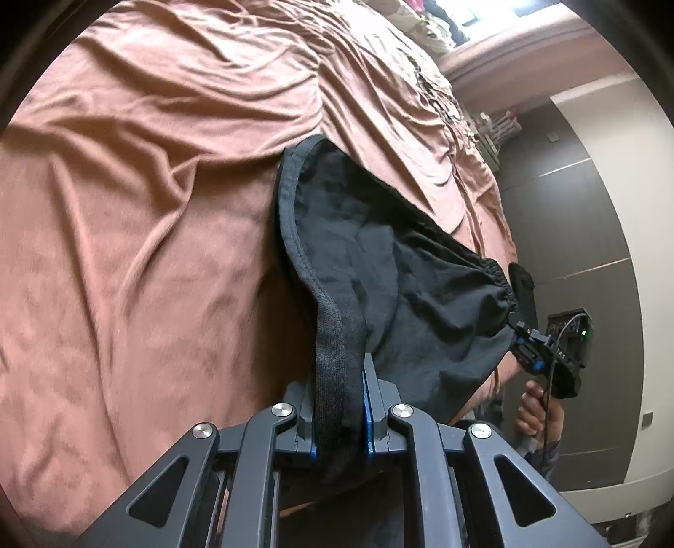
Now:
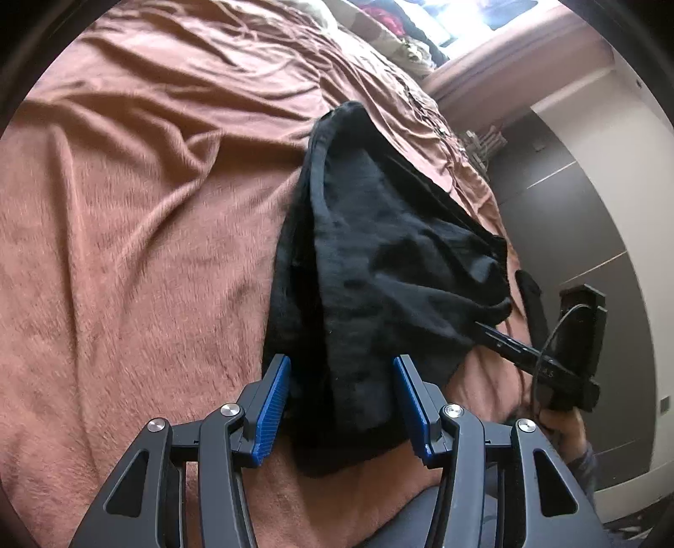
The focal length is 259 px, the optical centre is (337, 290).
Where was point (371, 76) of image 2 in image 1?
[377, 59]
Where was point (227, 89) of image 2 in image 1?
[213, 97]
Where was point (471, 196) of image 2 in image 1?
[471, 184]
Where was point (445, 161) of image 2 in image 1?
[447, 148]
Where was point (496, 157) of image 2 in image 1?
[508, 141]
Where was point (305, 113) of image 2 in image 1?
[294, 110]
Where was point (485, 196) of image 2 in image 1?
[487, 185]
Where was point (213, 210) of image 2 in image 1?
[196, 233]
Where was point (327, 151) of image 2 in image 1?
[305, 161]
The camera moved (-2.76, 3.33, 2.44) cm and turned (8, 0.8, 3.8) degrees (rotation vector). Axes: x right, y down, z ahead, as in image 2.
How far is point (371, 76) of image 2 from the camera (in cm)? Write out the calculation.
In image 1: (377, 59)
Lens distortion: too large to triangulate
Estimated depth ≈ 41.1 cm
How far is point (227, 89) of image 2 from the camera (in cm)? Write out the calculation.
In image 1: (213, 97)
Lens distortion: too large to triangulate
Estimated depth ≈ 15.6 cm
